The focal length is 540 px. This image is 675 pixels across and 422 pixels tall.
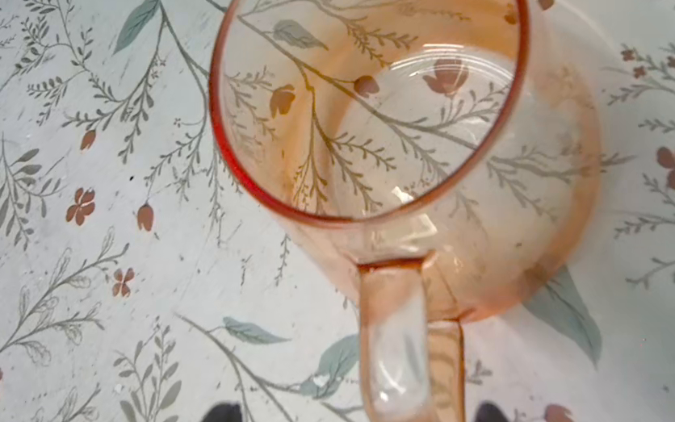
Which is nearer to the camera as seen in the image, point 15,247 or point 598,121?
point 598,121

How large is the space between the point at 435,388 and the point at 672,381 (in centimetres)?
8.5

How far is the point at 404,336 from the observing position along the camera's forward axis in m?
0.11

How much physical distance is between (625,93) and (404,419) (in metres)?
0.12

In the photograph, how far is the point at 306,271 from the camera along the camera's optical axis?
0.21m

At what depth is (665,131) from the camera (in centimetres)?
16.6

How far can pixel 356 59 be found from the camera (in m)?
0.22

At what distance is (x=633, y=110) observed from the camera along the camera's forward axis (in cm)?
17.1

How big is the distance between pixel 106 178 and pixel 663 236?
8.86 inches

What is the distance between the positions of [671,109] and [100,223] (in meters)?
0.23

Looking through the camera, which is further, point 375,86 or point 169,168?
point 169,168

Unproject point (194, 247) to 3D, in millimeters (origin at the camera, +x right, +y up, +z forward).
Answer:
(-58, -12, 228)

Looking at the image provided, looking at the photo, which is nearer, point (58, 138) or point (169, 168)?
point (169, 168)

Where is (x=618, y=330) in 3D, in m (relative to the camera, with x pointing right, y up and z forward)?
(0.082, -0.031, 0.162)

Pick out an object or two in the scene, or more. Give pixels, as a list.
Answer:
- orange glass pitcher (366, 87)

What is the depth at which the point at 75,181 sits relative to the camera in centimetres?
26.3

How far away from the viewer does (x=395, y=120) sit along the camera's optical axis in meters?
0.20

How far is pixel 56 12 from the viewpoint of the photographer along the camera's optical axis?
11.76 inches
